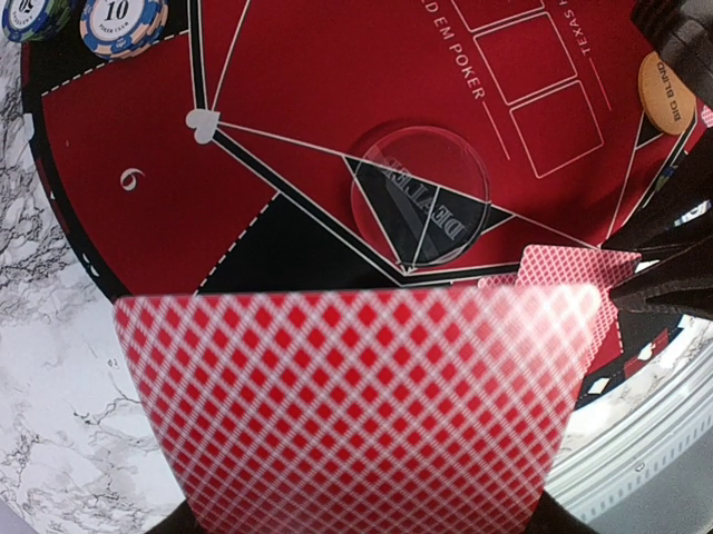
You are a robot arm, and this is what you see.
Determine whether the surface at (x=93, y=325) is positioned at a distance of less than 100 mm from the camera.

No

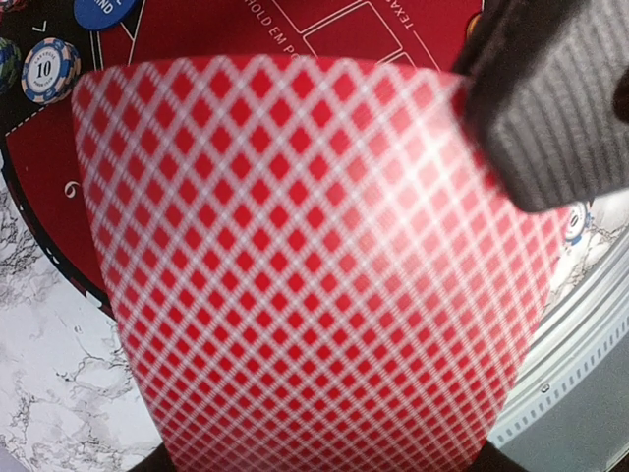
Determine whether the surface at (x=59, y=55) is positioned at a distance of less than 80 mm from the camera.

No

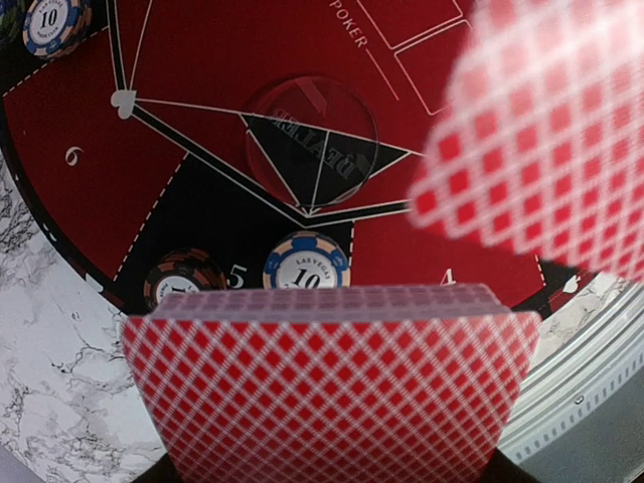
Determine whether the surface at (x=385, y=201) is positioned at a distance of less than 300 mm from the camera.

Yes

